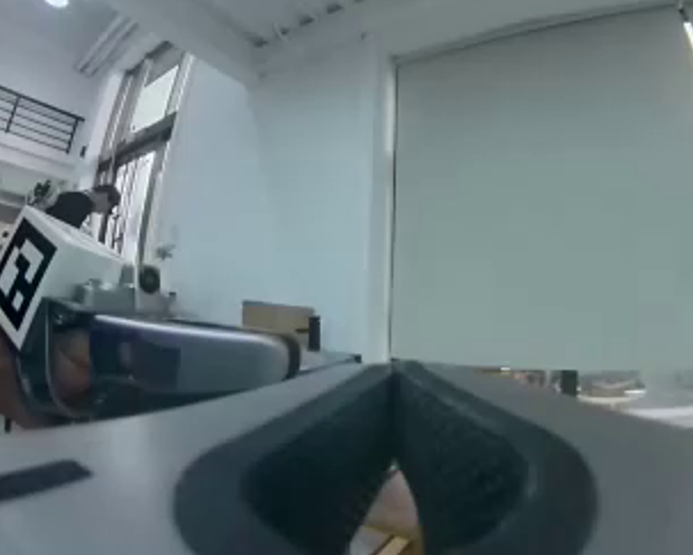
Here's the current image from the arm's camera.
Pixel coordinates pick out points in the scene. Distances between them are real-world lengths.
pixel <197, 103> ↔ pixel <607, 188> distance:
11 ft
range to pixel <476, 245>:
5 ft
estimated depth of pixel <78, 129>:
17 ft
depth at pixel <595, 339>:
4 ft
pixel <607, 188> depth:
4 ft
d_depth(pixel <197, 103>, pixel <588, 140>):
5 ft
